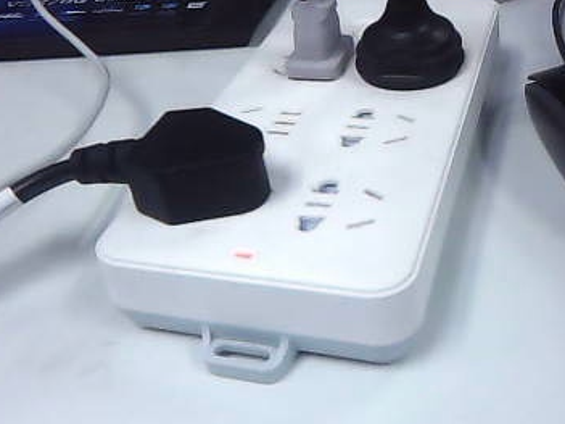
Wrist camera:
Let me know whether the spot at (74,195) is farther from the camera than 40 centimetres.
No.

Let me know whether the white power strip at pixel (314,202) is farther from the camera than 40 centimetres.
No.

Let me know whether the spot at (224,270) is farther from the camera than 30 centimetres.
No.

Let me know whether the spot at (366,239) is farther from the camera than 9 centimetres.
Yes.

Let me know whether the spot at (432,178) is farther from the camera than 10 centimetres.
Yes.

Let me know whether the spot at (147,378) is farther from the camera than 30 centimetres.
No.

